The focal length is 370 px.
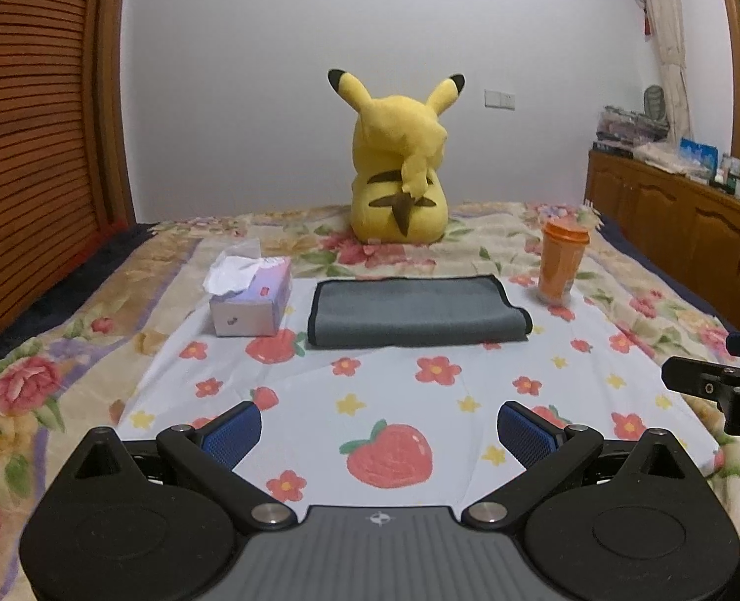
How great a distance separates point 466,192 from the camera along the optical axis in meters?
1.840

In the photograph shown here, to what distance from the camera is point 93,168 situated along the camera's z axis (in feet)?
2.300

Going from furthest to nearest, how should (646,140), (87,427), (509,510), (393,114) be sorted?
(646,140) → (393,114) → (87,427) → (509,510)

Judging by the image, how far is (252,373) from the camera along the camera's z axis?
0.412 metres

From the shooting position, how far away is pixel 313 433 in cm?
33.3

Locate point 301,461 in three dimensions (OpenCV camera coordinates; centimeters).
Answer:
(-6.2, 14.3, 30.1)

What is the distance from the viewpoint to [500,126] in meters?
1.667

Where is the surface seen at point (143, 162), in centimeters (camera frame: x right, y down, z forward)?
(-121.8, -75.3, 159.9)

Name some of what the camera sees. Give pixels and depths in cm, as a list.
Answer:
- orange cup (562, 264): 52.8 cm
- yellow plush toy (403, 166): 75.8 cm
- tissue box (250, 299): 46.0 cm
- white flower-print sheet (403, 388): 39.1 cm

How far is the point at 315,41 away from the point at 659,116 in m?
1.896

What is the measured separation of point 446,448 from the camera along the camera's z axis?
315 millimetres

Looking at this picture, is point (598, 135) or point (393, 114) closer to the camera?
point (393, 114)

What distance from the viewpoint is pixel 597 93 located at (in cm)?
153.3

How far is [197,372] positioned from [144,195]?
5.811 ft

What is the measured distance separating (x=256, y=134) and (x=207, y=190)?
1.265 feet

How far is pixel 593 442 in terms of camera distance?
8.0 cm

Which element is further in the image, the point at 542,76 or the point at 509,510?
the point at 542,76

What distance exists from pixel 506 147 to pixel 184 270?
167.1 centimetres
